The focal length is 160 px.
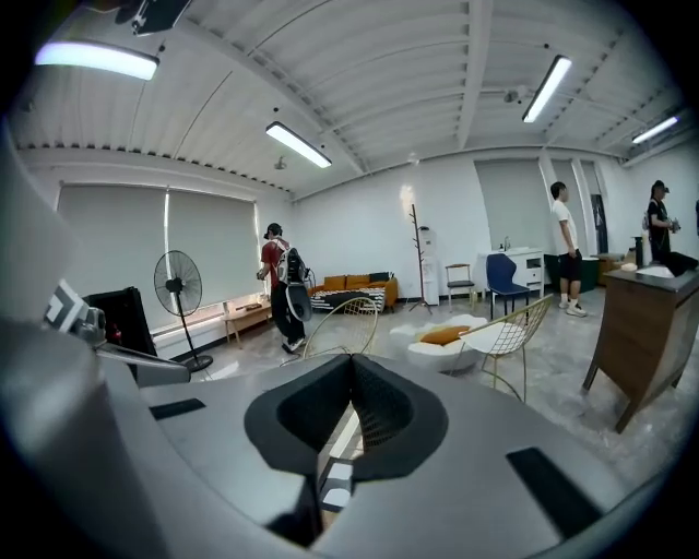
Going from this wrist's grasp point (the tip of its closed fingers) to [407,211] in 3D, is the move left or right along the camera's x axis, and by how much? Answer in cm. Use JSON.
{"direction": "right", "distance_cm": 108.9}

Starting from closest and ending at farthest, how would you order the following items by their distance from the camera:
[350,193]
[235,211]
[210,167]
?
[210,167]
[235,211]
[350,193]

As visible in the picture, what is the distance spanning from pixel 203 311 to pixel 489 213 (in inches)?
204.91

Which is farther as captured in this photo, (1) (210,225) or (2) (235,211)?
(2) (235,211)

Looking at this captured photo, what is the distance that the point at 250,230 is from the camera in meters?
3.135

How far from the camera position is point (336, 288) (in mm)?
3644

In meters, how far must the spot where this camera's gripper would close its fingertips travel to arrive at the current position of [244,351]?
2.568

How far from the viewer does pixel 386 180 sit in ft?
9.999

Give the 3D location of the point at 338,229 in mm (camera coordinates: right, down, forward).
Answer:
(-287, -1008, 3648)

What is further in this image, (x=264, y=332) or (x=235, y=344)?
(x=264, y=332)

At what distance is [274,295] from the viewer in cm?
181.1

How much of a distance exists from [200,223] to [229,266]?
37.20 inches

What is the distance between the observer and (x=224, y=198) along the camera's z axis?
2.572 metres

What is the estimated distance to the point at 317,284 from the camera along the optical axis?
4.016m

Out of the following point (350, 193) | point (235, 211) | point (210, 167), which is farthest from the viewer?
point (350, 193)

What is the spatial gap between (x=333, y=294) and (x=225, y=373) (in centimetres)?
221.2

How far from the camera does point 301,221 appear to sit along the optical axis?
4044 mm

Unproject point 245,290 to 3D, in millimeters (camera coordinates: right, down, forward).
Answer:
(-2083, 322, 2954)

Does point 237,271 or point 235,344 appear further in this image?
point 237,271

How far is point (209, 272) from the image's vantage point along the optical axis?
92.01 inches

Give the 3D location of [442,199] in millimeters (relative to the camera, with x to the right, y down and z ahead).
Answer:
(1668, -1369, 2641)

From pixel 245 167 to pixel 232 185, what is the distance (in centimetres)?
41.4

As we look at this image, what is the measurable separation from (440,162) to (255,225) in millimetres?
3951

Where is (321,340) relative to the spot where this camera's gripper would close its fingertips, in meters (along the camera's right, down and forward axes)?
(-0.384, 0.826, 2.019)

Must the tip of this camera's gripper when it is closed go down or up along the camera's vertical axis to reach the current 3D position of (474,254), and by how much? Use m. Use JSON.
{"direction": "up", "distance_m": 0.399}

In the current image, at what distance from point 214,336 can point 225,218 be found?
2.120 m

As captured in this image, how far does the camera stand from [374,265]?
3381mm
